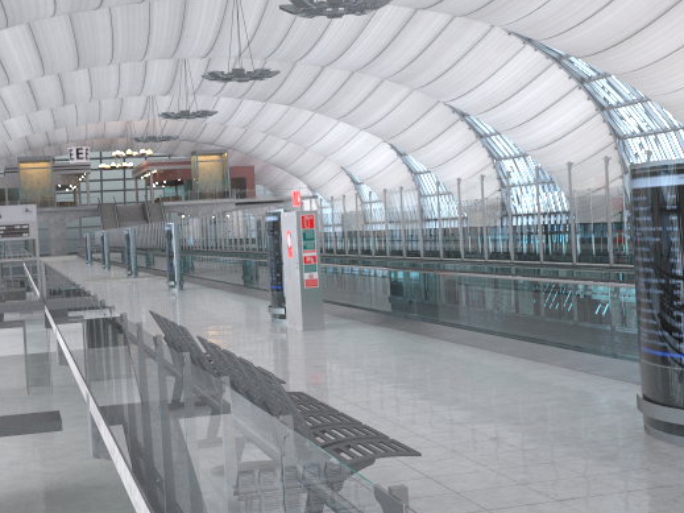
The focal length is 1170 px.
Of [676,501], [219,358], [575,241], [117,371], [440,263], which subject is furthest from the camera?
[440,263]

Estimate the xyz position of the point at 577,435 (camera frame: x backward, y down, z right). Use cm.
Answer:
(-825, 126, 166)

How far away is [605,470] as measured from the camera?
23.4ft

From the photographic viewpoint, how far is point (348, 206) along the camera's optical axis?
24930 mm

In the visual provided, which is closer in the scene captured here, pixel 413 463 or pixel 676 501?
pixel 676 501

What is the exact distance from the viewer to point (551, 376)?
11279 millimetres

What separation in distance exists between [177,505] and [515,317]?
813 cm

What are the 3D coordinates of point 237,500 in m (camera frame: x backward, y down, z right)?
(-3.92, 0.81, -0.35)

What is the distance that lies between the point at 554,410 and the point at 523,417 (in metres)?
0.35

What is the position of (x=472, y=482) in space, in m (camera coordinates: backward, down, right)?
(-7.02, 1.35, 0.78)

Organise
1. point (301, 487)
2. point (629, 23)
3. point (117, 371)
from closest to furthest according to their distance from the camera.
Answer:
point (301, 487) → point (117, 371) → point (629, 23)

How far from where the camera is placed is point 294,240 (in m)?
17.8

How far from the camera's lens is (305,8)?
41.1 m

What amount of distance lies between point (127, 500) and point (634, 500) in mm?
24438

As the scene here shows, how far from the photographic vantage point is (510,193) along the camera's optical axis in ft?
55.1

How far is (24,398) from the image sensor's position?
49.4 meters

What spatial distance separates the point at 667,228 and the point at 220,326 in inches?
497

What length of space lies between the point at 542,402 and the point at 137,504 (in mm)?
3651

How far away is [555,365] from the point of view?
1202 centimetres

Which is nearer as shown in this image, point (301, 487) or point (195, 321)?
point (301, 487)

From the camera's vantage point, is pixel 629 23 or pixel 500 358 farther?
pixel 629 23

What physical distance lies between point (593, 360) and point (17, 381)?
48.0 m

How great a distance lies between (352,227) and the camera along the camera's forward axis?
2474 cm
